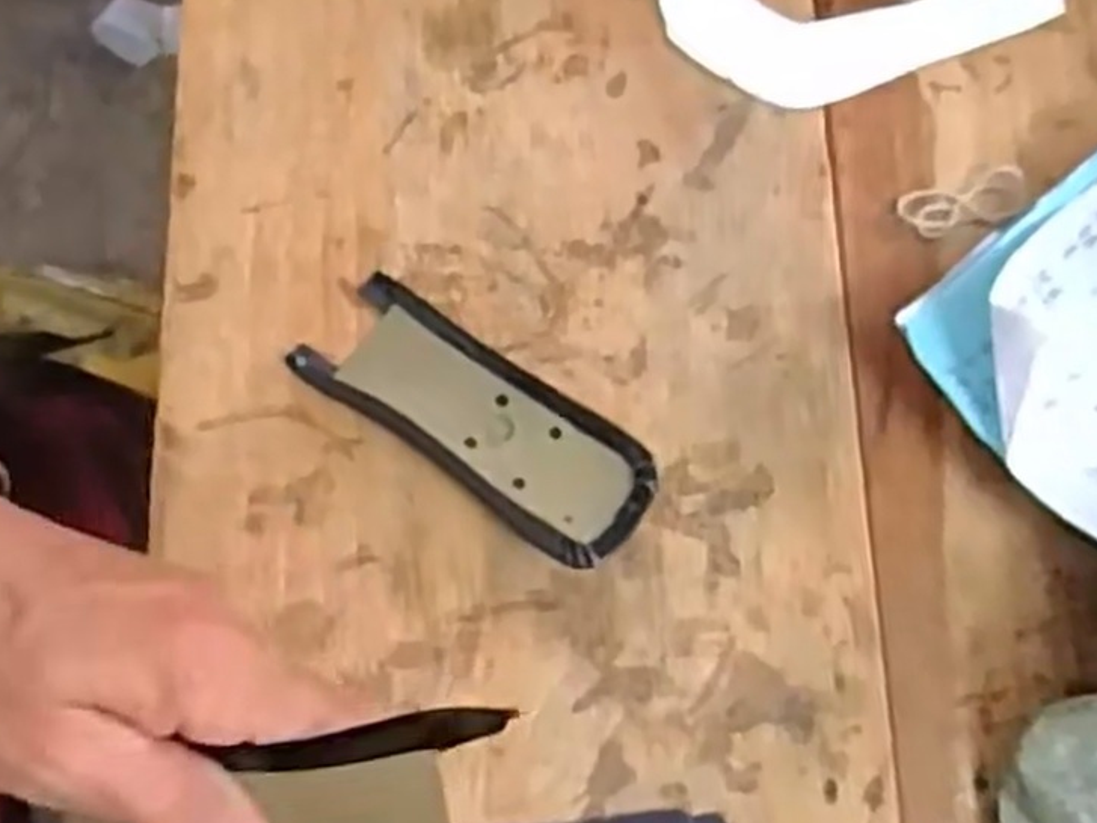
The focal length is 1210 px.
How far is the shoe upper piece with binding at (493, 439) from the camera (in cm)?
39.5
